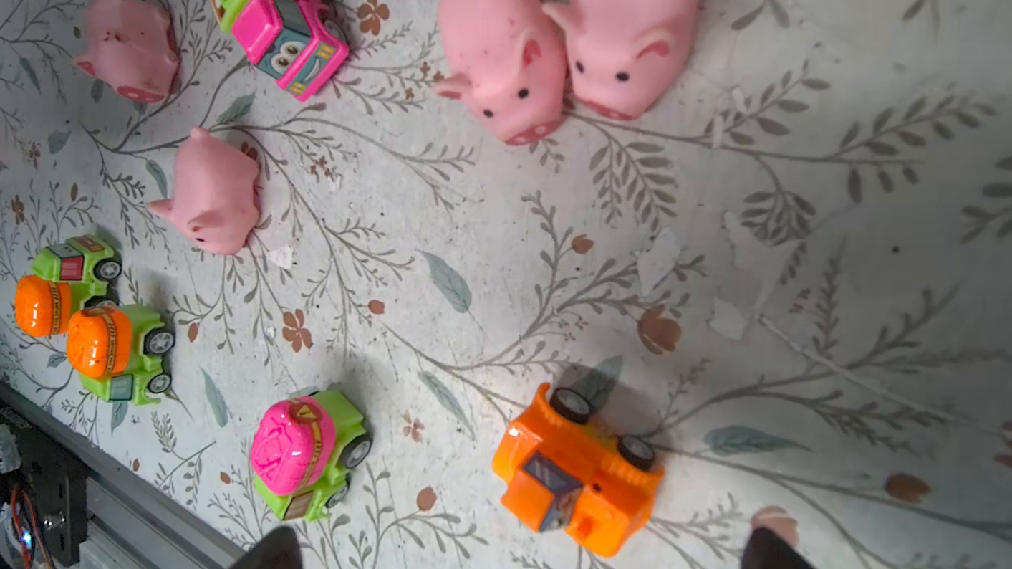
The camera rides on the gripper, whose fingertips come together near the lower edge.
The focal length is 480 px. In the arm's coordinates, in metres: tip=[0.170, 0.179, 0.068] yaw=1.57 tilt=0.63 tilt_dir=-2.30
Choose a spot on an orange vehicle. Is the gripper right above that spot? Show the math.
Orange vehicle: pixel (577, 469)
Going straight down, the gripper lands at: (576, 482)
Error right in the picture ≈ -0.001 m
Error up in the picture ≈ 0.001 m
Picture right, in the arm's axes = (cos(yaw), sin(yaw)) = (cos(1.57), sin(1.57)) = (0.001, 1.000)
Picture up, in the arm's axes = (-sin(yaw), cos(yaw)) = (-1.000, 0.001)
Move = error right × picture right + error up × picture up = -0.001 × (0.001, 1.000) + 0.001 × (-1.000, 0.001) = (-0.001, -0.001) m
Goal = tip + move = (0.170, 0.179) + (-0.001, -0.001) = (0.169, 0.178) m
Length of the move = √((-0.001)² + (-0.001)²) = 0.001 m
Lined up (within 0.02 m)? 0.001 < 0.02, so yes
